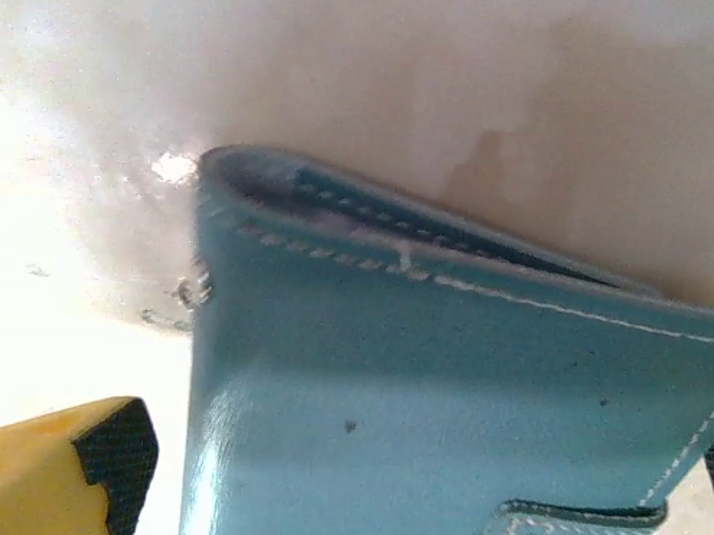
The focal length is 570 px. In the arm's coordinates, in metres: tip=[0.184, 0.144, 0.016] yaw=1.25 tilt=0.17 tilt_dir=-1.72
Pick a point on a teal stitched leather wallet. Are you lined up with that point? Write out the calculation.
Teal stitched leather wallet: pixel (456, 392)
Going straight down, the gripper lands at: (432, 425)
Error right in the image ~ 0.004 m
Error up in the image ~ 0.015 m
Image right, in the arm's axes = (cos(yaw), sin(yaw)) = (cos(1.25), sin(1.25)) = (0.315, 0.949)
Image up, in the arm's axes = (-sin(yaw), cos(yaw)) = (-0.949, 0.315)
Move = error right * image right + error up * image up = 0.004 * (0.315, 0.949) + 0.015 * (-0.949, 0.315) = (-0.013, 0.009) m
New position = tip + move = (0.184, 0.144) + (-0.013, 0.009) = (0.171, 0.153) m
Length of the move = sqrt((-0.013)**2 + 0.009**2) = 0.016 m
Lined up (within 0.02 m)? 0.016 < 0.02, so yes
